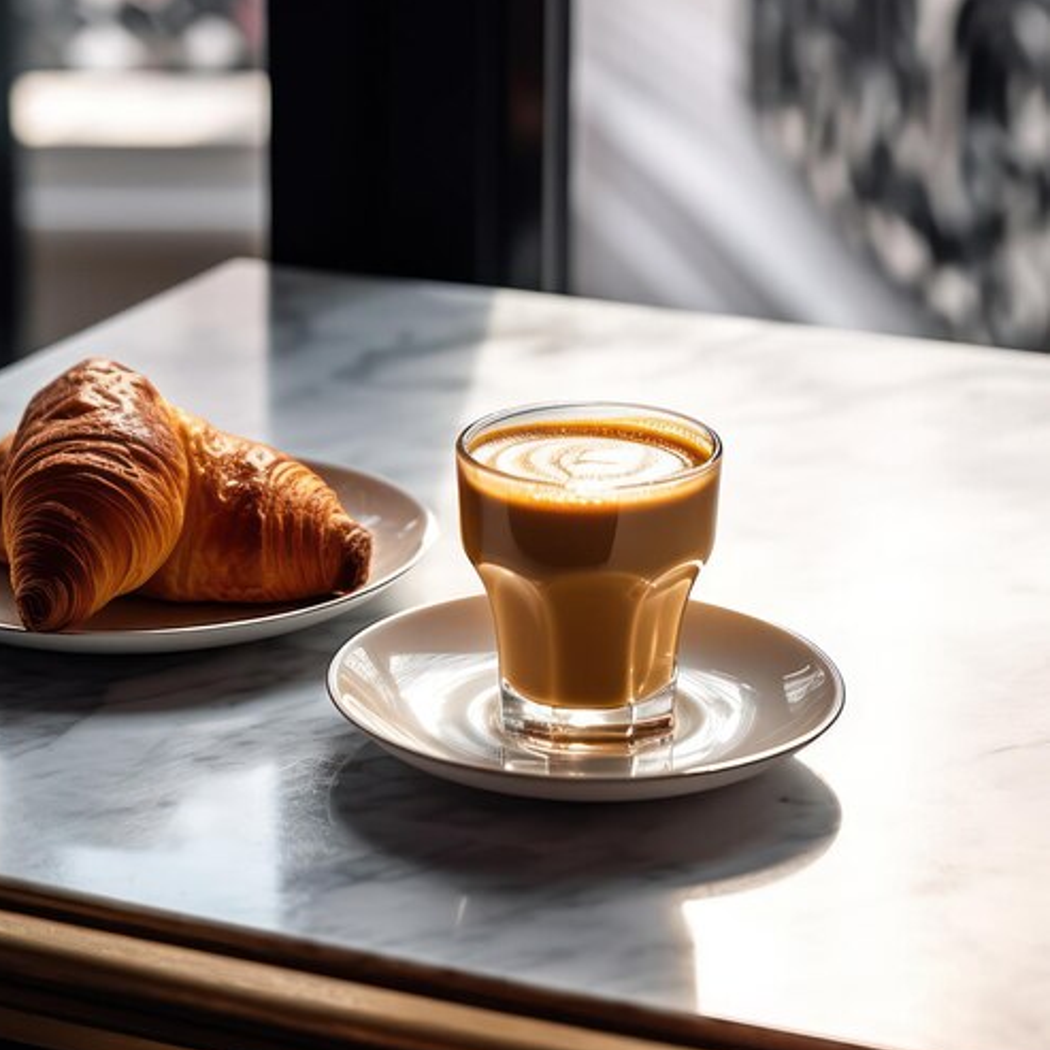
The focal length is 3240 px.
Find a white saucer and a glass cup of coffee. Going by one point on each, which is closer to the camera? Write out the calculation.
White saucer: pixel (130, 622), depth: about 102.5 cm
Glass cup of coffee: pixel (586, 559), depth: about 92.5 cm
Depths: 92.5 < 102.5
Closer: glass cup of coffee
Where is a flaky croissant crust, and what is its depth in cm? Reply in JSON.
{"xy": [150, 507], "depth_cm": 100.0}
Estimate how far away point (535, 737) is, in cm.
94.3
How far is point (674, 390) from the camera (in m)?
1.313
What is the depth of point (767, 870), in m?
0.882
